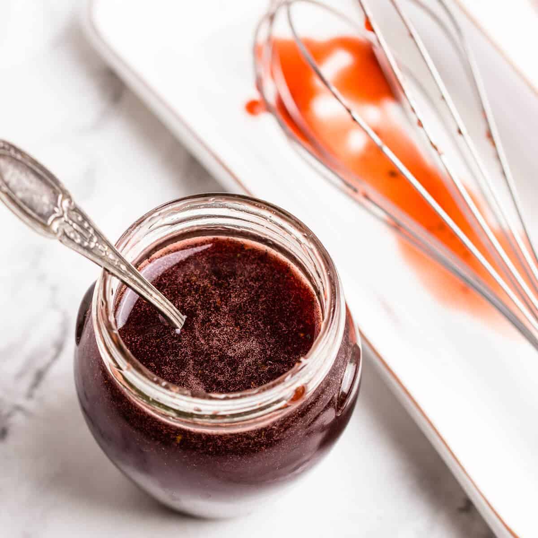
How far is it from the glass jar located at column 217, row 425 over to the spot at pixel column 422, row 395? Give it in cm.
10.8

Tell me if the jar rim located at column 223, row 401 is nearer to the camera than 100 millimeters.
No.

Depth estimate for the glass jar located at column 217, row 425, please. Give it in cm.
30.4

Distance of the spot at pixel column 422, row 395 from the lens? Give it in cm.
39.1

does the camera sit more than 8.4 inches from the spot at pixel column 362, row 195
Yes.

